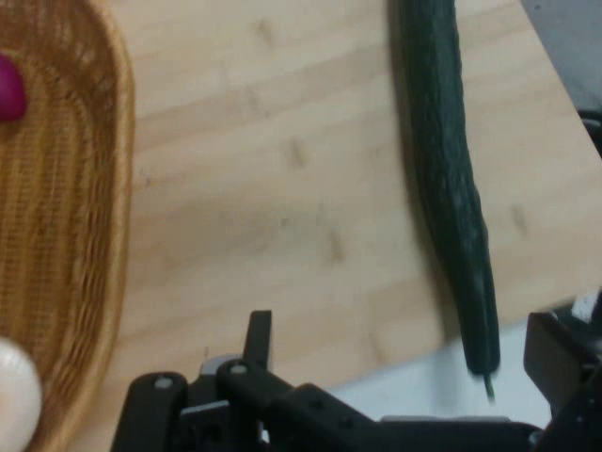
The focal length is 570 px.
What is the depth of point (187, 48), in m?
0.42
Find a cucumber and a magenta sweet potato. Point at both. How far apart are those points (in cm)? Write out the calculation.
Cucumber: at (452, 180), depth ~ 36.2 cm
Magenta sweet potato: at (10, 90), depth ~ 37.7 cm
Gap across the image ~ 29.3 cm
Depth gap = 37.7 - 36.2 = 1.5 cm
Total distance = sqrt(gap across the image**2 + depth gap**2) = sqrt(29.3**2 + 1.5**2) = 29.3 cm
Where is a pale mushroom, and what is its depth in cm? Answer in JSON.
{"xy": [18, 392], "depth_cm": 30.0}
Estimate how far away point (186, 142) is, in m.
0.40
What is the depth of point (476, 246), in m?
0.35
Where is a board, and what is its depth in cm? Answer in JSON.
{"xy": [282, 187], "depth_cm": 39.2}
